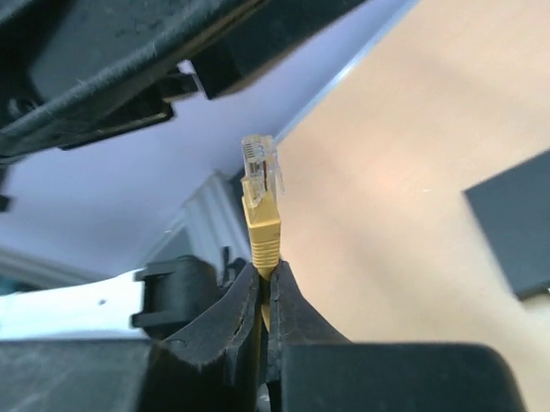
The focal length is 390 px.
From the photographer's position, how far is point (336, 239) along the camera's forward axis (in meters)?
0.439

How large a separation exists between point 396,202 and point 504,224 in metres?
0.119

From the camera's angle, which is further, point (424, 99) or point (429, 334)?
point (424, 99)

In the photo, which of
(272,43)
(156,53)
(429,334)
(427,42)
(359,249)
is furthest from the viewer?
(427,42)

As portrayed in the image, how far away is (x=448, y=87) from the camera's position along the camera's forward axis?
1.406ft

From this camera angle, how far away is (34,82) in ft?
0.351

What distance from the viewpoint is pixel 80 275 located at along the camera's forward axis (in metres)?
0.677

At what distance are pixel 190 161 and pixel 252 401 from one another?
0.573m

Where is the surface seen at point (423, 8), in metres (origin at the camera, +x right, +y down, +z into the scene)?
(0.192, -0.257, 0.512)

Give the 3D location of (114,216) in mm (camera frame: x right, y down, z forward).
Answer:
(-262, 18, 646)

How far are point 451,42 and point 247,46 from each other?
0.409 meters

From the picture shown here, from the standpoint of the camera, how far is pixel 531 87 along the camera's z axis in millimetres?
365

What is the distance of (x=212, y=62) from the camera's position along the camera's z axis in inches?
5.65

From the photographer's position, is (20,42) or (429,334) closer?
(20,42)

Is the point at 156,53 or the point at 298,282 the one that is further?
the point at 298,282

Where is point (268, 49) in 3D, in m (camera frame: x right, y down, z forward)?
(-0.002, -0.051, 0.129)

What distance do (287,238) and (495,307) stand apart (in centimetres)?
24.7

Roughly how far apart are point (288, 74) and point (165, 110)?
0.465m

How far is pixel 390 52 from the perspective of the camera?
0.516 meters

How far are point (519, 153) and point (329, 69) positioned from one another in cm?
32.8

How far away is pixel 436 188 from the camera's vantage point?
38.4 centimetres

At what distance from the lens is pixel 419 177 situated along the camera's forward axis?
403mm

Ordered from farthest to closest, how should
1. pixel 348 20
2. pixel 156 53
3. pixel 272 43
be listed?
pixel 348 20 > pixel 272 43 > pixel 156 53
